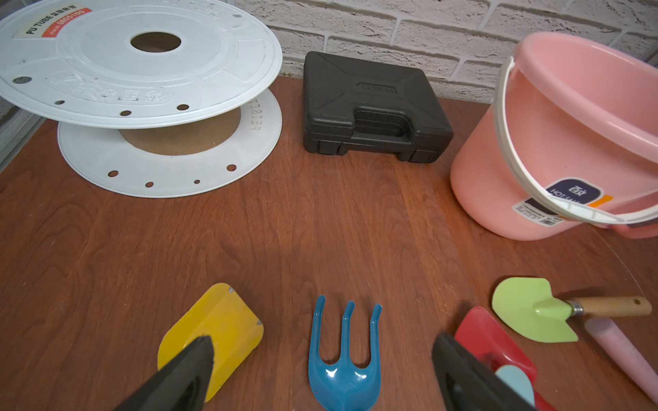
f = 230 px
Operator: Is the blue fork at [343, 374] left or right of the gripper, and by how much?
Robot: 18 mm to the right
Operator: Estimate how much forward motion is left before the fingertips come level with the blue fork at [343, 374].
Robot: 68 mm
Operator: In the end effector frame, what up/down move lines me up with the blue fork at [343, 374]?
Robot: 142 mm down
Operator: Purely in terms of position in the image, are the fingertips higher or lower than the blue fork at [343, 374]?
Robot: higher
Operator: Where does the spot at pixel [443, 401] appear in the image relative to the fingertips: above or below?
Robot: below
